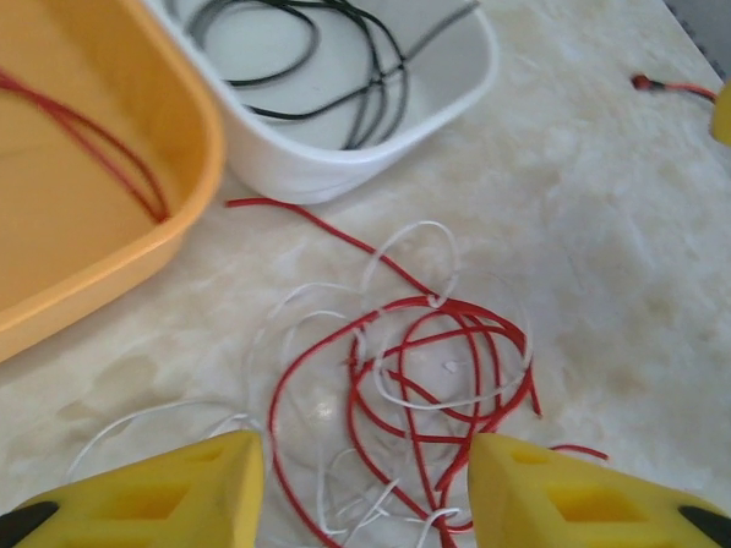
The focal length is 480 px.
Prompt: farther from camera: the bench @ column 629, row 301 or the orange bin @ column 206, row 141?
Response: the bench

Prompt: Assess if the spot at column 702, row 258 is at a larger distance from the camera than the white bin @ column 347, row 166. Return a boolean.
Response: true

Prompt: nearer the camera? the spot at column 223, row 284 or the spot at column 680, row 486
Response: the spot at column 223, row 284

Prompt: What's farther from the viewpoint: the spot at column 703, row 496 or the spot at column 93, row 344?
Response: the spot at column 703, row 496

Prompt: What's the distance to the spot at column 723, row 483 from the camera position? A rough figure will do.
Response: 29 centimetres

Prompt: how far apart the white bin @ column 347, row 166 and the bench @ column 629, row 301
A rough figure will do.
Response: 23 centimetres

